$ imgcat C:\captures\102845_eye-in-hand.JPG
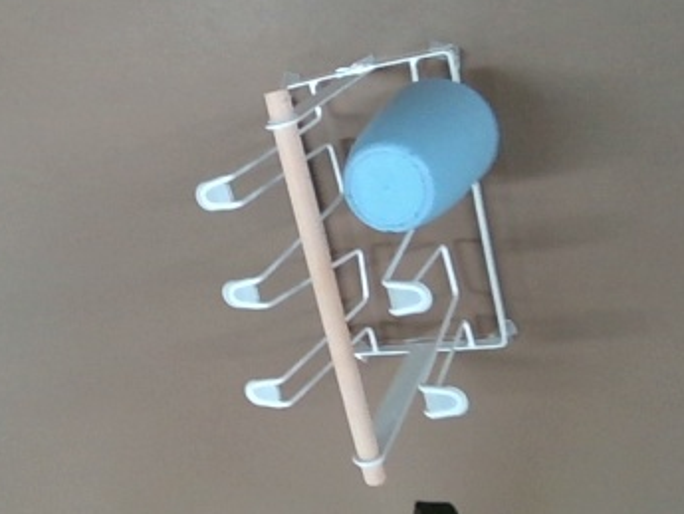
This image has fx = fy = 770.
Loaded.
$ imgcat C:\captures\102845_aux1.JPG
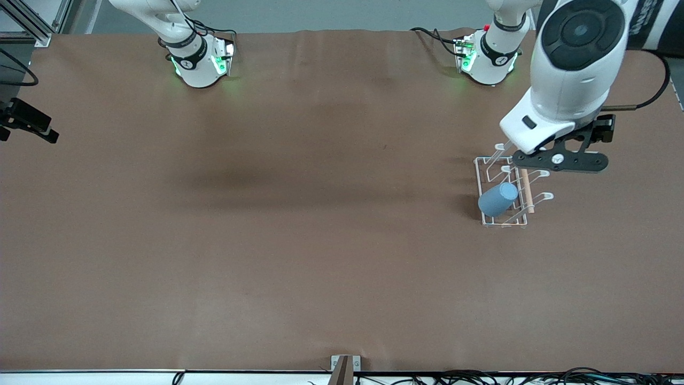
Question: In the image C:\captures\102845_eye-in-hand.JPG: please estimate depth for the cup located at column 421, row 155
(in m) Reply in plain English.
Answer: The depth is 0.408 m.

